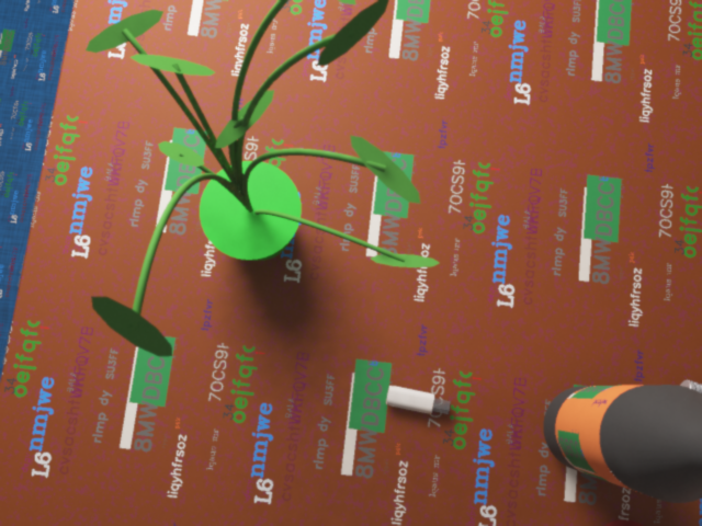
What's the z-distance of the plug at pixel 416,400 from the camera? 66.3 centimetres
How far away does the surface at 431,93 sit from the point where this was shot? 72.4 centimetres
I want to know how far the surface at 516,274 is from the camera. 69.4 centimetres
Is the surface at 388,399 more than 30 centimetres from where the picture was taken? yes
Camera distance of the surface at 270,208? 62.4 centimetres
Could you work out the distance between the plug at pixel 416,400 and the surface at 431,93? 29.6 centimetres
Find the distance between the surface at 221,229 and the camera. 62.1 centimetres
